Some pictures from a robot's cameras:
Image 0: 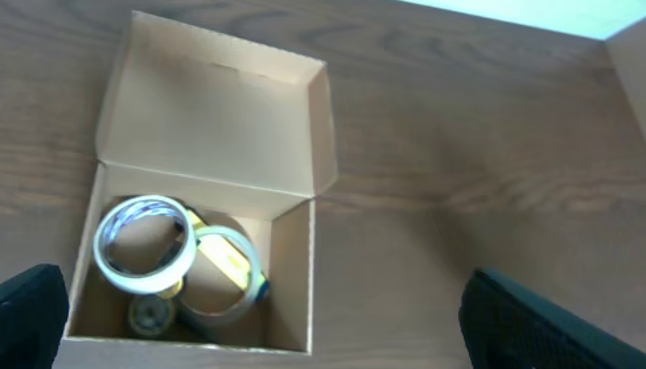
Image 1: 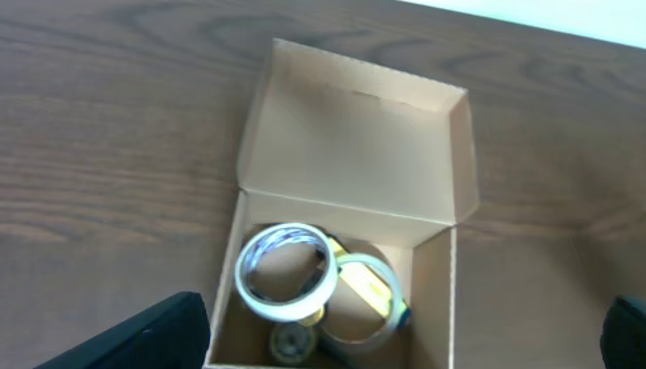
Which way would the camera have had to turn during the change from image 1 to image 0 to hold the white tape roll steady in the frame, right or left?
left
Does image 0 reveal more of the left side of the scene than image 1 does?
no
